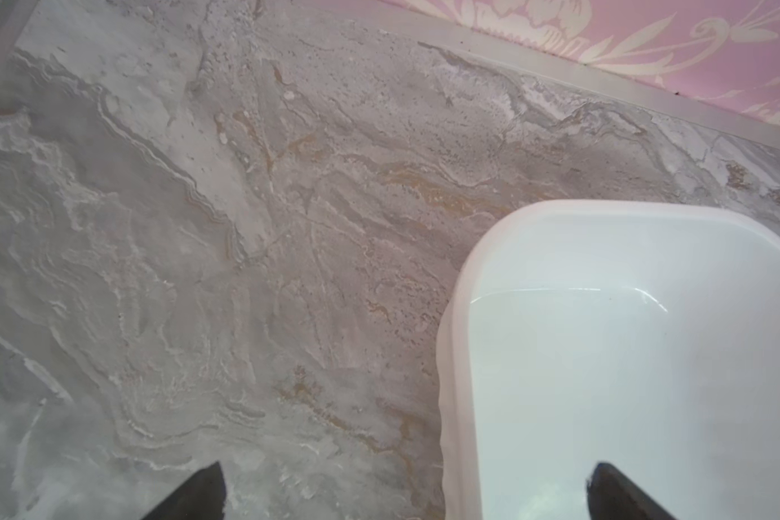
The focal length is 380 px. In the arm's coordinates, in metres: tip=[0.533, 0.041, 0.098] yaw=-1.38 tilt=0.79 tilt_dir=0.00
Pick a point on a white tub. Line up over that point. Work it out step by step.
White tub: pixel (690, 346)
Spot straight below the gripper: (368, 448)
Gap right in the picture ≈ 0.171 m
Gap up in the picture ≈ 0.043 m
Picture right, in the arm's axes = (cos(yaw), sin(yaw)) = (cos(-1.38), sin(-1.38)) = (0.190, -0.982)
Picture up, in the arm's axes = (-sin(yaw), cos(yaw)) = (0.982, 0.190)
Move = gap right × picture right + gap up × picture up = 0.171 × (0.190, -0.982) + 0.043 × (0.982, 0.190) = (0.075, -0.160) m
New position = tip + move = (0.533, 0.041) + (0.075, -0.160) = (0.608, -0.119) m
Length of the move = √(0.075² + (-0.160)²) = 0.177 m
Lined up already (within 0.02 m)? 0.177 ≥ 0.02, so no
